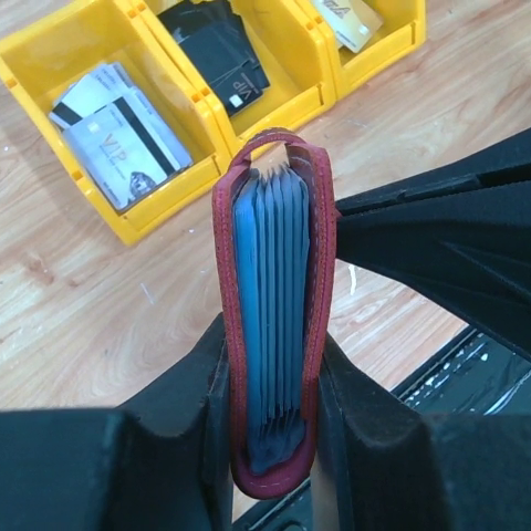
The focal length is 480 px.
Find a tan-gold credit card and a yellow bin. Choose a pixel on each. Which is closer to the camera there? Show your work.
Tan-gold credit card: at (356, 27), depth: about 49.1 cm
Yellow bin: at (95, 32), depth: about 41.3 cm
Depths: 41.3 < 49.1
Closer: yellow bin
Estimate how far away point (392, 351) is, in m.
0.466
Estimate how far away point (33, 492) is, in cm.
3.1
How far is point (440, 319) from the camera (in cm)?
47.8
